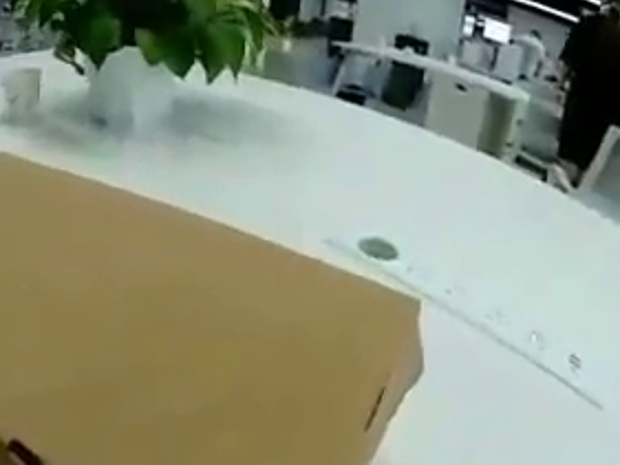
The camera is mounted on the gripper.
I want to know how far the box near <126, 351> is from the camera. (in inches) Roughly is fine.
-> 5 inches.
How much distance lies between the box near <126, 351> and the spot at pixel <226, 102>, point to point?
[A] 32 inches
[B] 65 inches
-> [A] 32 inches
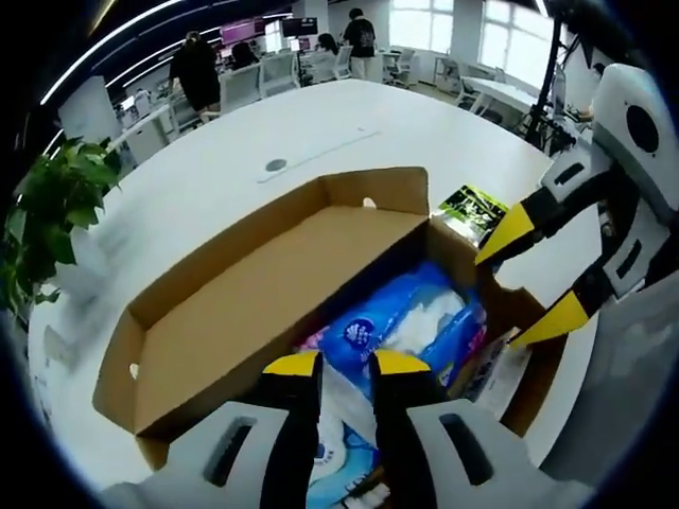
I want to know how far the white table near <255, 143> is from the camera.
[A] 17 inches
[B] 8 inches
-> [A] 17 inches
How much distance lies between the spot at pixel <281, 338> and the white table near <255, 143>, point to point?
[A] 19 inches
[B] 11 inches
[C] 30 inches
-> [A] 19 inches
